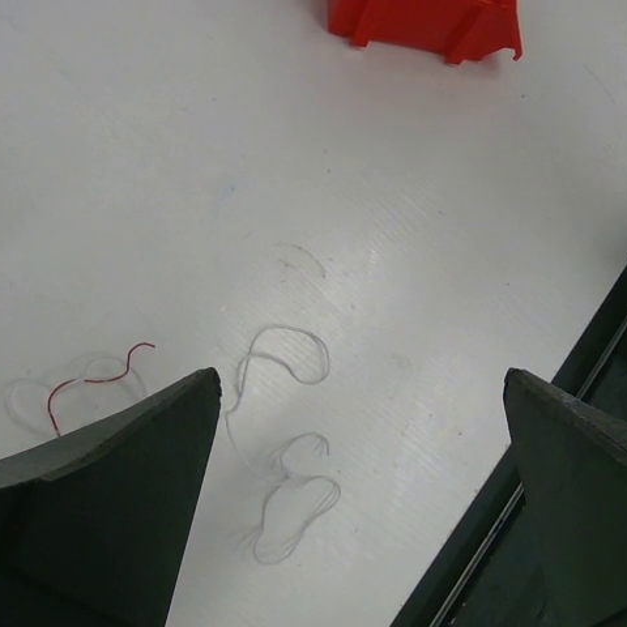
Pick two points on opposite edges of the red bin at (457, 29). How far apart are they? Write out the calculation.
Actual size ≈ 15.6 cm
Opposite edges: (331, 32), (519, 32)
Size in pixels = 519 − 331 = 188 px
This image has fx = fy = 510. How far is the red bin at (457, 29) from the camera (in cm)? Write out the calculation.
Depth = focal length × actual size ÷ size in pixels = 510 × 15.6 ÷ 188 = 42.3 cm
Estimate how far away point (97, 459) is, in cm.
8.3
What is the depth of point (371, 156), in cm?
42.2
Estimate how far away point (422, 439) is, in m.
0.398
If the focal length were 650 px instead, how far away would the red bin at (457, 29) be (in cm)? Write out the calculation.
Depth = focal length × actual size ÷ size in pixels = 650 × 15.6 ÷ 188 = 53.9 cm
